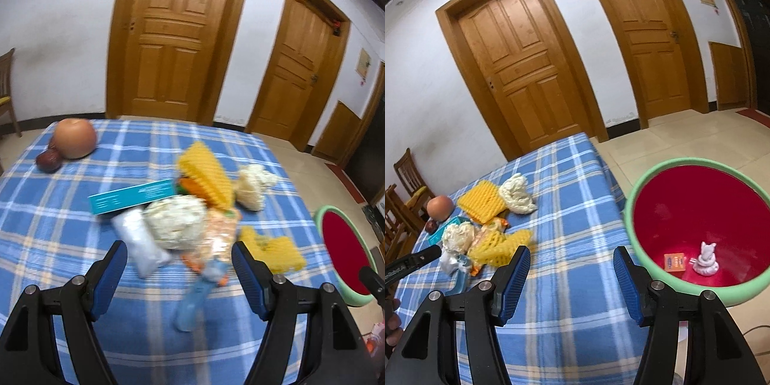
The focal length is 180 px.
The apple at (74,142) is at a depth of 22 centimeters.
Point (305,176) is at a depth of 158 centimeters.
Point (153,59) is at a depth of 127 centimeters.
Point (301,111) is at a depth of 183 centimeters.
Point (120,65) is at a depth of 120 centimeters.
Point (150,113) is at a depth of 166 centimeters.
Point (244,190) appears at a camera distance of 23 centimeters.
Measured in 3D, the distance from point (241,279) to the apple at (74,142) is 27 centimeters.
